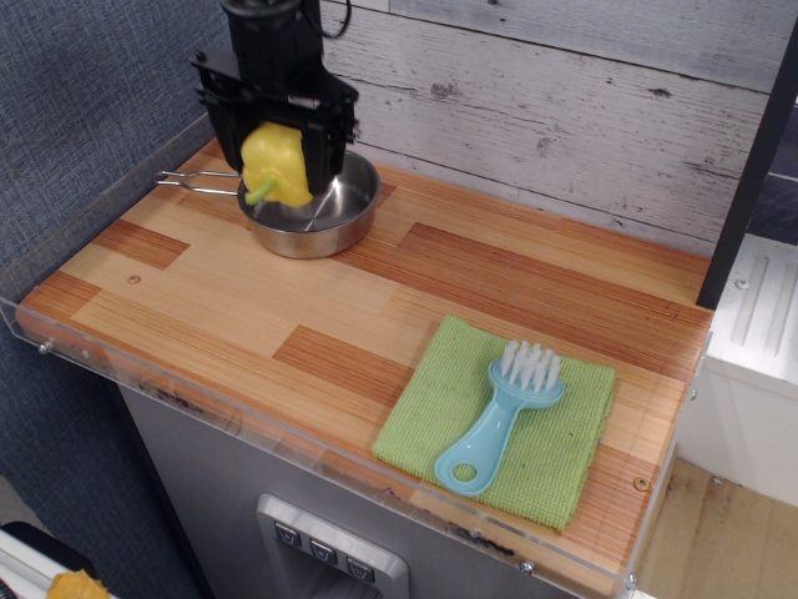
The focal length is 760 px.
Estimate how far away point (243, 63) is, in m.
0.401
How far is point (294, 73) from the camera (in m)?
0.408
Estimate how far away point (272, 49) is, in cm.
38.7
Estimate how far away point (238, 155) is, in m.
0.455
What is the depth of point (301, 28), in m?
0.401
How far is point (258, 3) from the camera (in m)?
0.373
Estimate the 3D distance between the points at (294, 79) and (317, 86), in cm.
1.5
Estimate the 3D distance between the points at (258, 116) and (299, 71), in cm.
3.8
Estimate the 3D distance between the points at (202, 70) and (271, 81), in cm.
5.3
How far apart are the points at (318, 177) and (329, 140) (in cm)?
2.7
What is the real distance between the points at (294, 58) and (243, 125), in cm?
6.4
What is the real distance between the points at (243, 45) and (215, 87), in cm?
4.6
